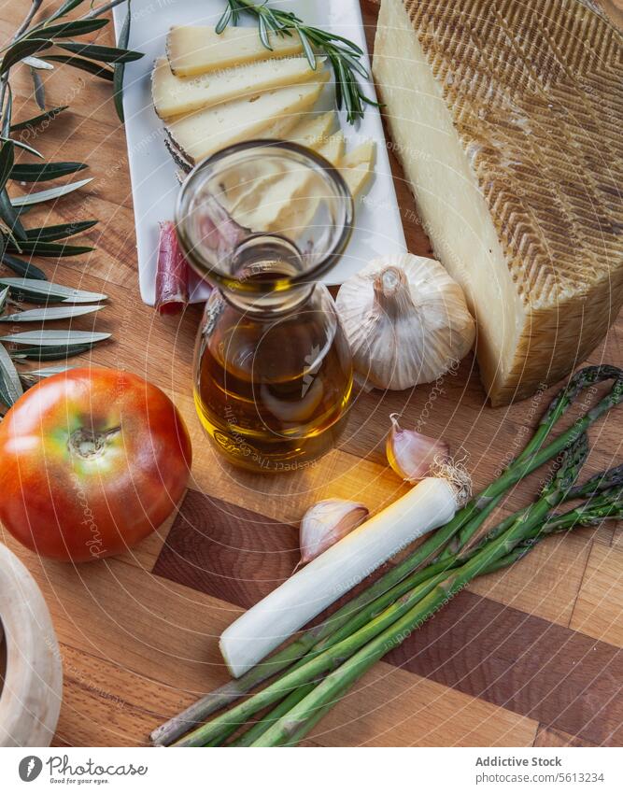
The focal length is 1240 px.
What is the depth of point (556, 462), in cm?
53.3
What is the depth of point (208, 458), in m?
0.529
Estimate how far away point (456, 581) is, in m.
0.504
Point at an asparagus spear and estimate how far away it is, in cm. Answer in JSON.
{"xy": [391, 611], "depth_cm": 50.1}
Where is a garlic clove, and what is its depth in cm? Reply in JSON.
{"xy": [328, 525], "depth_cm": 51.1}
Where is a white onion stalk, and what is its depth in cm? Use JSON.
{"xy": [341, 568], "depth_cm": 50.3}
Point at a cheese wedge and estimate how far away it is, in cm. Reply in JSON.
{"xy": [222, 84], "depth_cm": 55.8}
